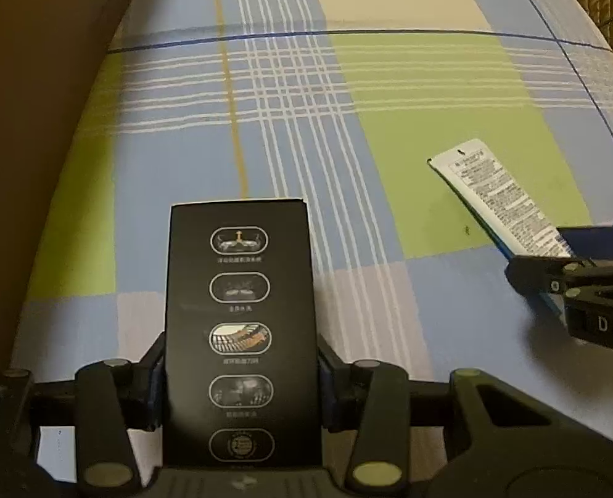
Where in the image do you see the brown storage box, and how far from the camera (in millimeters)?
[13,134], 164 millimeters

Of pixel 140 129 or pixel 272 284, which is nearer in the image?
pixel 272 284

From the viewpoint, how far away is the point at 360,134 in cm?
26.6

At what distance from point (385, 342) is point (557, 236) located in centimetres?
9.9

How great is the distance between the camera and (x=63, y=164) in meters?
0.23

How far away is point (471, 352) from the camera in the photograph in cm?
22.2

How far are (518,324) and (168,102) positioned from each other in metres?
0.24

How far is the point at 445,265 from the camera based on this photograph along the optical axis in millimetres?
239

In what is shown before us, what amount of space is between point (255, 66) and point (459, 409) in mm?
252

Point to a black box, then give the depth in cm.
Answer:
(242, 325), 12.5 cm

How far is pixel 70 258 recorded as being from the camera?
211mm

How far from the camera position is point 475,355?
0.22 m

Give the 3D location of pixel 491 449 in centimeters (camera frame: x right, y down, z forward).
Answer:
(3.2, 3.3, 6.7)

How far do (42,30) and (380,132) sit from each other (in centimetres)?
19.5

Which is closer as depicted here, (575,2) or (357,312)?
(357,312)

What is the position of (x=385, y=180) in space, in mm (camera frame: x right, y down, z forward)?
(45, -38, 255)

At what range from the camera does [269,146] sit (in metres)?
0.25

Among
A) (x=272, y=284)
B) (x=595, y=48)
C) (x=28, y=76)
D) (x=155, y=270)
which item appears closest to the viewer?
(x=272, y=284)

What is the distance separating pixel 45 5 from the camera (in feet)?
0.55
